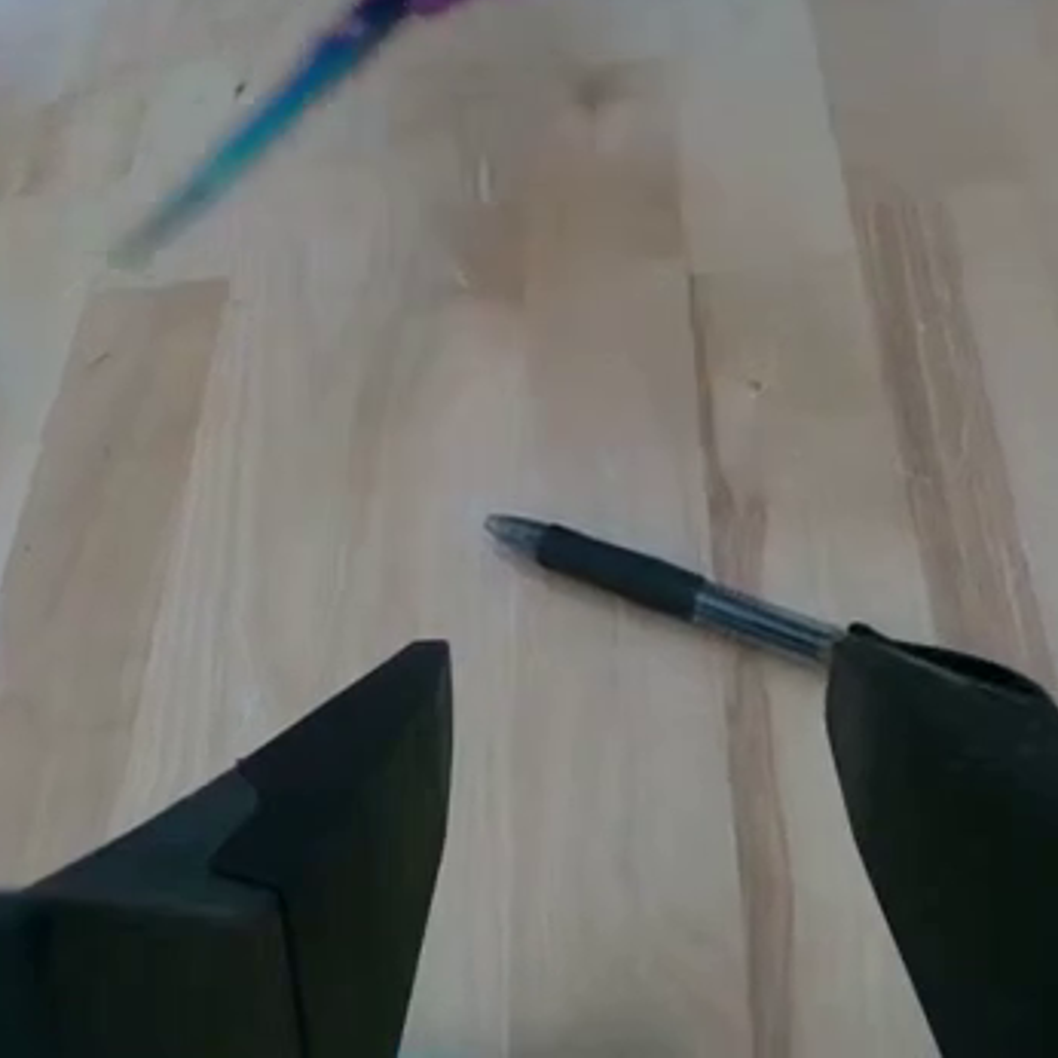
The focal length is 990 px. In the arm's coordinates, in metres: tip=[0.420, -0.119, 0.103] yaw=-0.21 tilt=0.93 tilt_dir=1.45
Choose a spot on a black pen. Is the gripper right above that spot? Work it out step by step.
Black pen: at (640, 579)
Spot straight below the gripper: (672, 896)
Gap right in the picture ≈ -0.003 m
Gap up in the picture ≈ 0.067 m
Picture right, in the arm's axes = (cos(yaw), sin(yaw)) = (cos(-0.21), sin(-0.21)) = (0.978, -0.208)
Picture up, in the arm's axes = (-sin(yaw), cos(yaw)) = (0.208, 0.978)
Move = gap right * picture right + gap up * picture up = -0.003 * (0.978, -0.208) + 0.067 * (0.208, 0.978) = (0.011, 0.066) m
New position = tip + move = (0.420, -0.119) + (0.011, 0.066) = (0.431, -0.053) m
Distance to move = sqrt(0.011^2 + 0.066^2) = 0.067 m
Lined up (within 0.02 m)? 0.067 >= 0.02, so no
